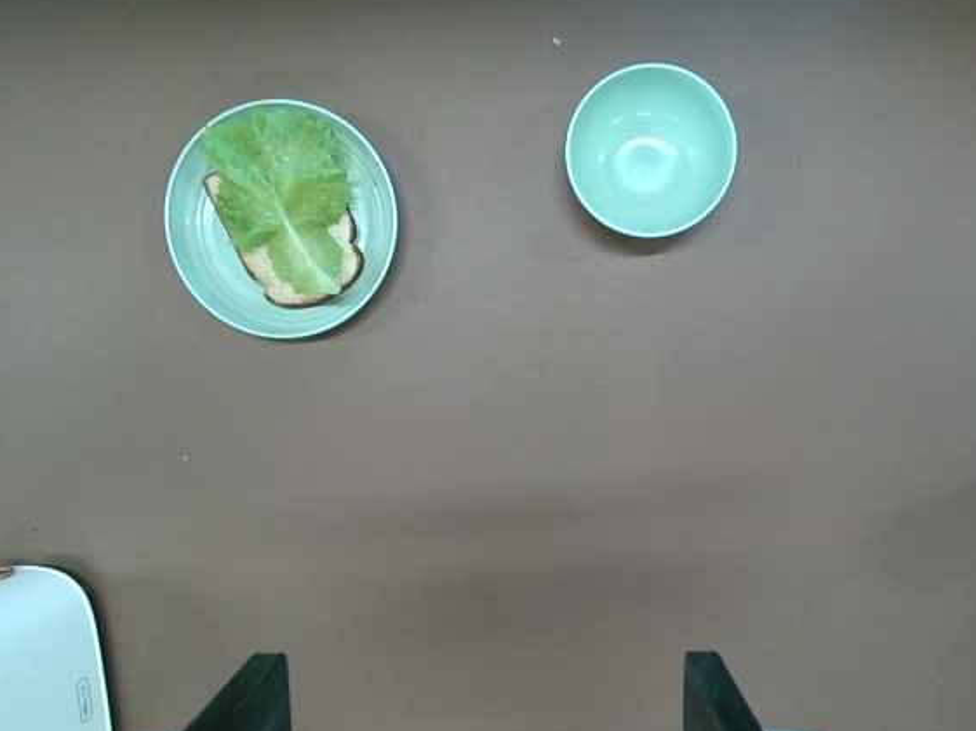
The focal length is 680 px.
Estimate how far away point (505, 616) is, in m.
0.622
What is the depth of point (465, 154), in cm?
58.6
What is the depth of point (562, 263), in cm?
59.3
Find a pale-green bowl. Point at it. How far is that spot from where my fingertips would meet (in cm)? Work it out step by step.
Where the fingertips would meet: pixel (488, 668), depth ≈ 16.4 cm
Pale-green bowl: pixel (651, 148), depth ≈ 57.1 cm
Forward = object depth - fingertip depth = 57.1 - 16.4 = 40.7 cm
Right of the fingertips ≈ 11.3 cm
Down from the fingertips ≈ -28.7 cm
Distance = sqrt(forward^2 + right^2 + down^2) = sqrt(40.7^2 + 11.3^2 + (-28.7)^2) = 51.1 cm
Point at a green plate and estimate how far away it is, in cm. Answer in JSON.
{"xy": [206, 261], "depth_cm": 58.4}
